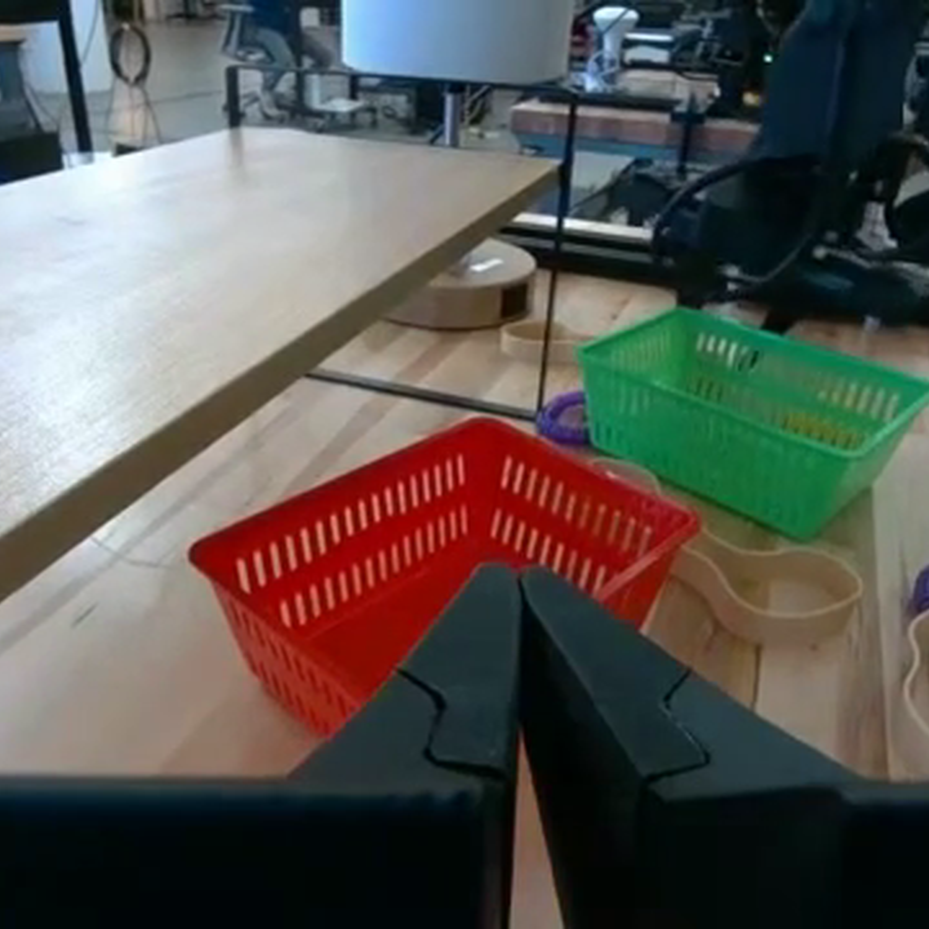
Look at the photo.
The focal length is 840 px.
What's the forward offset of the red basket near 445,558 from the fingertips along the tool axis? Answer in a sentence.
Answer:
Along the gripper's pointing direction, the red basket near 445,558 lies ahead of the fingertips by 23.6 centimeters.
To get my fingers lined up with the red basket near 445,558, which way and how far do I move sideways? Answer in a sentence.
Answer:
Centering the tool tip on the red basket near 445,558 calls for a sideways translation of 0.6 centimeters to the left.
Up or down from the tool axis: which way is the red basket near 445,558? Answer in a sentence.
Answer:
In the gripper's own frame, the vertical direction toward the red basket near 445,558 is down.
